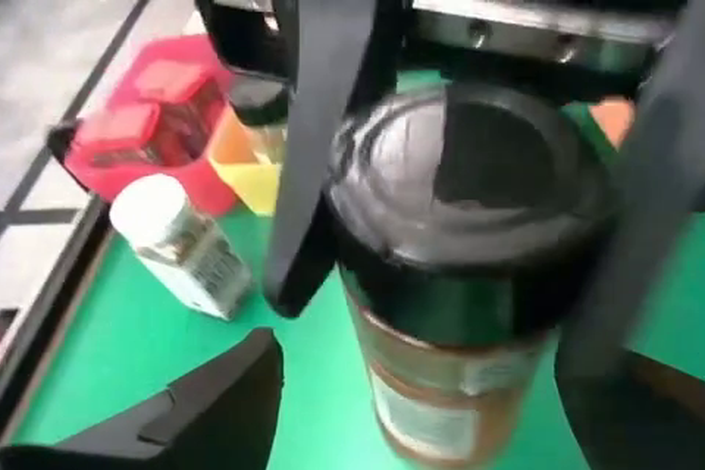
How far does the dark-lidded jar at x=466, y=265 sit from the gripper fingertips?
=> Close to 4.8 cm.
